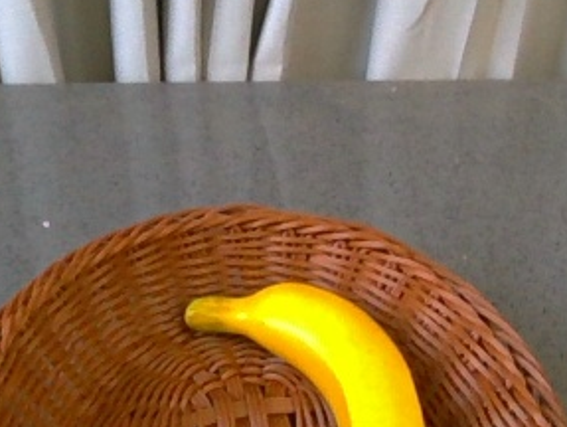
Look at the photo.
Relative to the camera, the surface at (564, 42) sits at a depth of 67.4 cm.
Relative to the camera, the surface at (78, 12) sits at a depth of 63.1 cm.
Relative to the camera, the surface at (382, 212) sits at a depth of 50.7 cm.
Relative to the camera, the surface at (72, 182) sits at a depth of 52.5 cm.
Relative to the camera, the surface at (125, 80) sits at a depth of 64.8 cm.
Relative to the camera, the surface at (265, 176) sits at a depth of 53.7 cm.
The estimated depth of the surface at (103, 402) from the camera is 35.8 cm.
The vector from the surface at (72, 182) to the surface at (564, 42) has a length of 42.6 cm.
